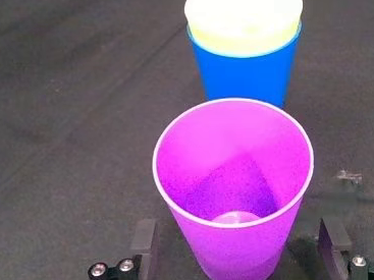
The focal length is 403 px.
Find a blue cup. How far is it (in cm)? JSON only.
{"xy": [245, 69], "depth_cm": 20.9}
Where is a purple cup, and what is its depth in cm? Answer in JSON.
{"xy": [234, 186], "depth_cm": 21.6}
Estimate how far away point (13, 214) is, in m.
0.242
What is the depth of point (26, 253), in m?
0.224
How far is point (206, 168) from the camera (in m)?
0.201
